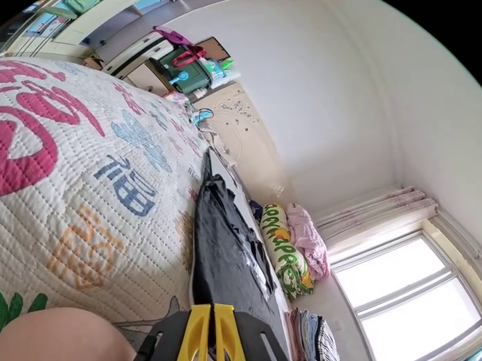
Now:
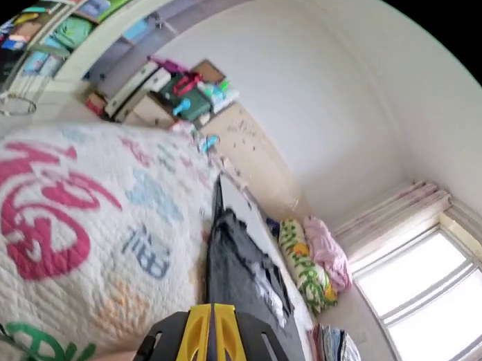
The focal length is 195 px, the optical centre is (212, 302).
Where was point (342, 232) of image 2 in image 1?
[325, 223]
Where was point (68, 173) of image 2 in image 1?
[52, 87]
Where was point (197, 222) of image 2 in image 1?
[185, 178]
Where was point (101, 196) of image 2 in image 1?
[83, 116]
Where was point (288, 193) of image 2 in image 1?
[275, 178]
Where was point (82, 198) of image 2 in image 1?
[60, 110]
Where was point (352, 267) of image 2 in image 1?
[331, 258]
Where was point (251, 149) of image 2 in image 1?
[244, 130]
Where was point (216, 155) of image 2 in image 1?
[207, 130]
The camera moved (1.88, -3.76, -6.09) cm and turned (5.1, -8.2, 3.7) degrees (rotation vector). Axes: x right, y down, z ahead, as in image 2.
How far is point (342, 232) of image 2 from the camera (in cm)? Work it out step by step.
In image 1: (325, 223)
Lens distortion: too large to triangulate
Depth ≈ 213.3 cm
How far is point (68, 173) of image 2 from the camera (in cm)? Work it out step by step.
In image 1: (52, 87)
Lens distortion: too large to triangulate
Depth ≈ 18.0 cm
